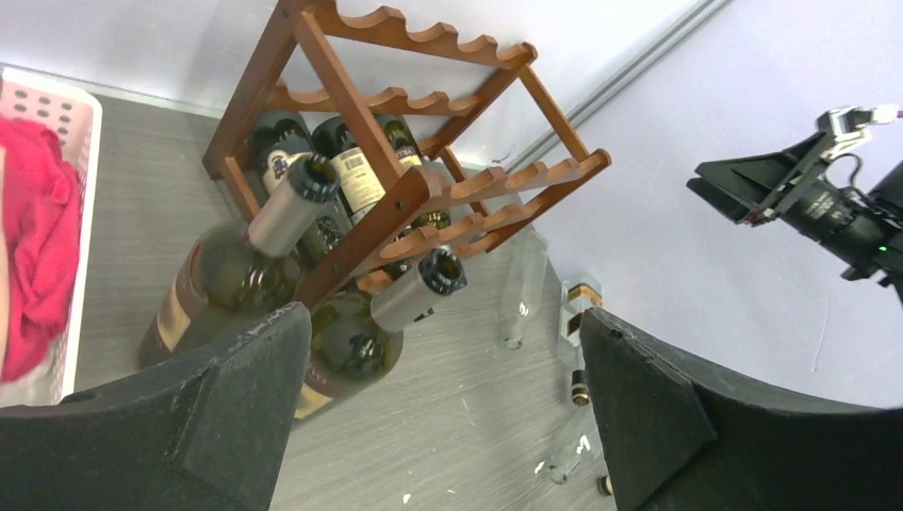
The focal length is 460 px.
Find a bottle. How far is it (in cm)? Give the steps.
Position in the image: (359, 322)
Edges: (349, 288), (393, 366)
Apparent span = √((393 − 349)² + (366 − 288)²) = 90 px
Physical span ≈ 6.6 cm
Depth = focal length × physical span / apparent span = 460 × 6.6 / 90 = 33.7 cm
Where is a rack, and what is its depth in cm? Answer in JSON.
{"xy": [371, 238], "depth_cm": 40.1}
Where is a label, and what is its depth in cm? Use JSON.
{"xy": [362, 188], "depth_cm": 59.5}
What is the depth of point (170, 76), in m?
0.554
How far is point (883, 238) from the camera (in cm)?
47.3
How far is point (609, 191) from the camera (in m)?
0.914
